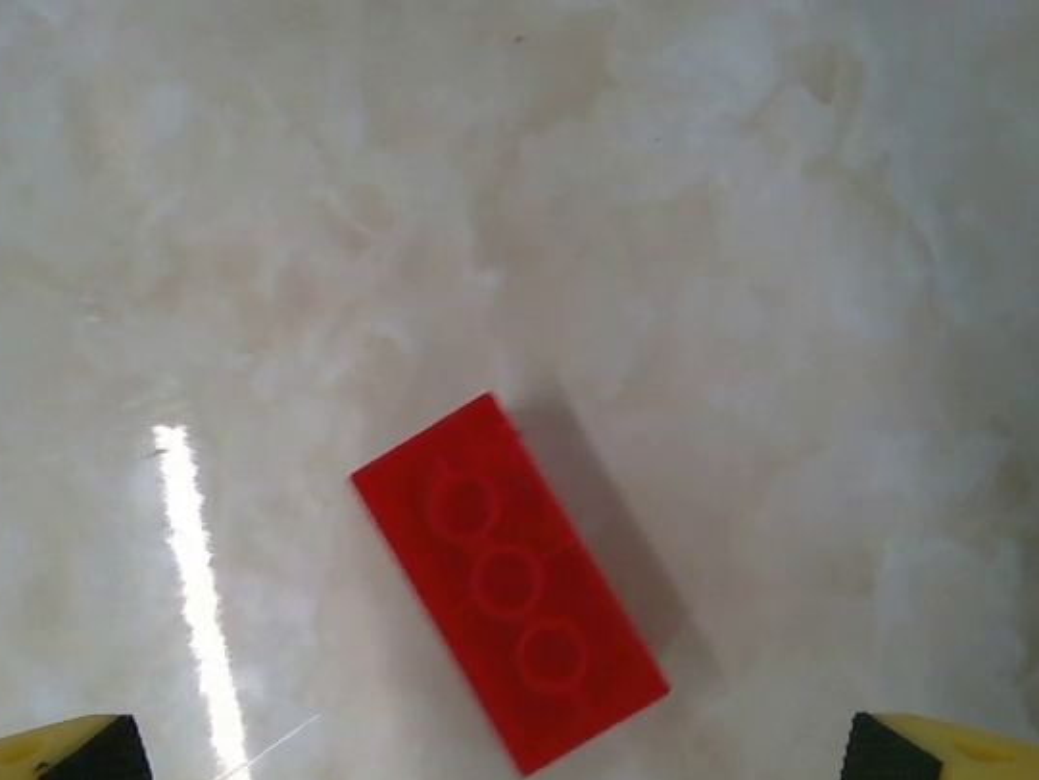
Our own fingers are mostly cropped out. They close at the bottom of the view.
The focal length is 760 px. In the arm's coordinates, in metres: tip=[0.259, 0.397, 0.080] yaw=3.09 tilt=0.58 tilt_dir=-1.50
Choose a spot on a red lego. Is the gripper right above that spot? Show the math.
Red lego: at (555, 661)
Spot straight below the gripper: (517, 695)
Gap right in the picture ≈ 0.007 m
Gap up in the picture ≈ 0.006 m
Picture right, in the arm's axes = (cos(yaw), sin(yaw)) = (cos(3.09), sin(3.09)) = (-0.999, 0.052)
Picture up, in the arm's axes = (-sin(yaw), cos(yaw)) = (-0.052, -0.999)
Move = gap right × picture right + gap up × picture up = 0.007 × (-0.999, 0.052) + 0.006 × (-0.052, -0.999) = (-0.007, -0.006) m
New position = tip + move = (0.259, 0.397) + (-0.007, -0.006) = (0.252, 0.391) m
Length of the move = √((-0.007)² + (-0.006)²) = 0.009 m
Lined up (within 0.02 m)? 0.009 < 0.02, so yes
